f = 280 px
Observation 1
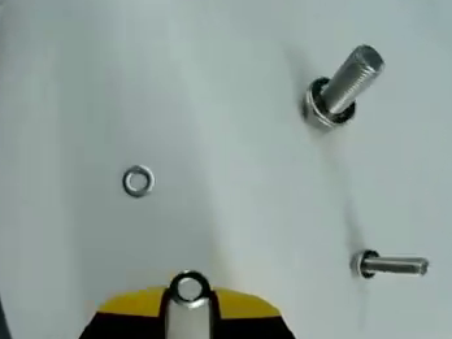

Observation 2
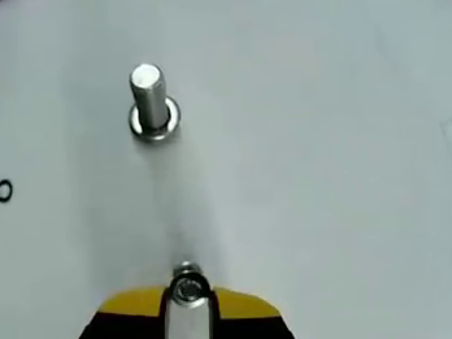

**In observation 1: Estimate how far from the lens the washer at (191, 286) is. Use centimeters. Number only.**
13.4

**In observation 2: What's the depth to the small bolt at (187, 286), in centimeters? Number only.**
11.9

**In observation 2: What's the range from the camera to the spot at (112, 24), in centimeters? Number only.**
21.8

